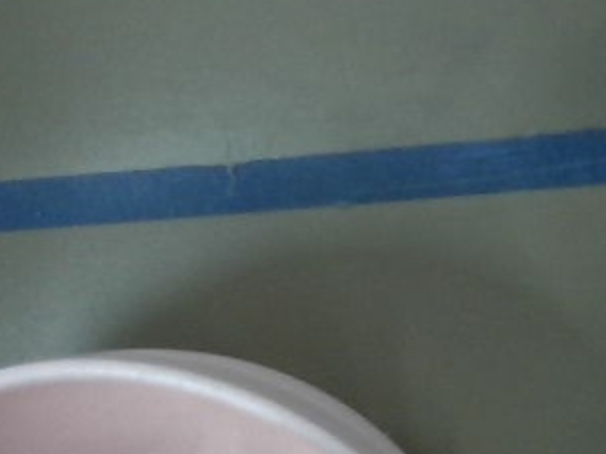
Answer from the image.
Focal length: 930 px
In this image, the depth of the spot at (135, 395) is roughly 177 millimetres.
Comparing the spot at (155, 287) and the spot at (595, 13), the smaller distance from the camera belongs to the spot at (595, 13).
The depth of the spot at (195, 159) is 183 millimetres.
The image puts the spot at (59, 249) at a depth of 192 millimetres.
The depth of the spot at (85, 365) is 153 millimetres.
